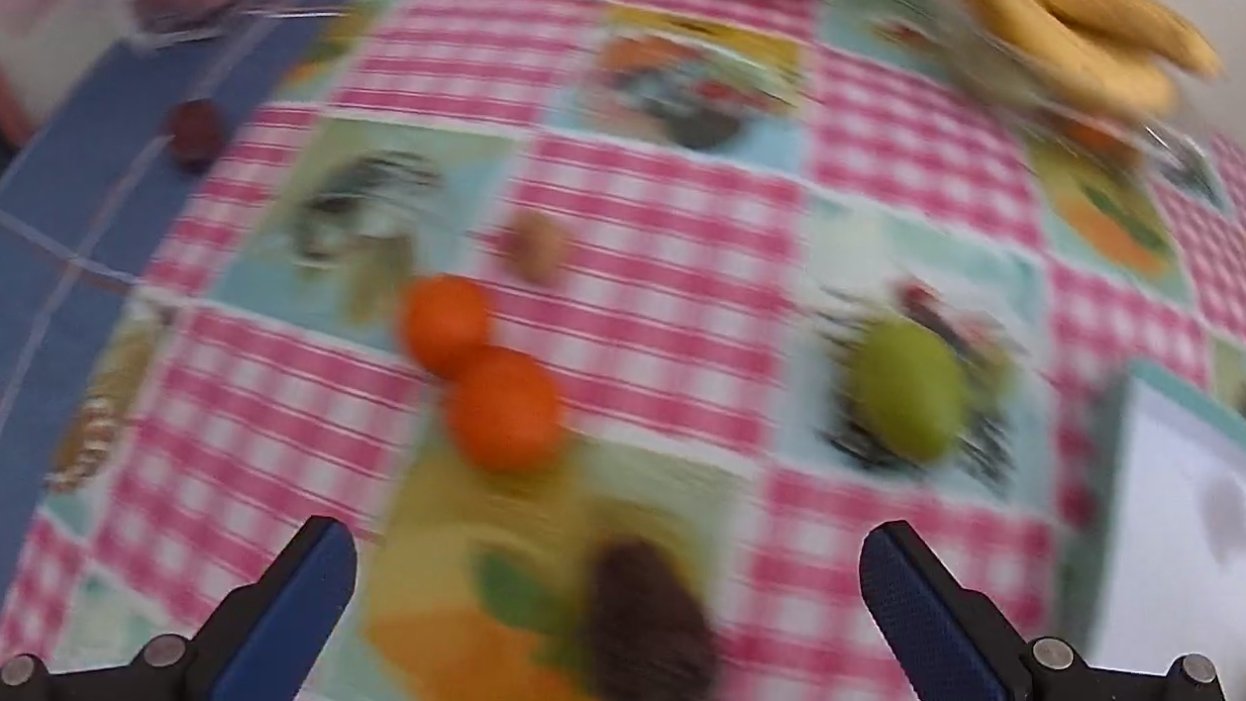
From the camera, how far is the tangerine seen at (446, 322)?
19.4 cm

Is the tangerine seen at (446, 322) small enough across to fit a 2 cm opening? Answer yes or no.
no

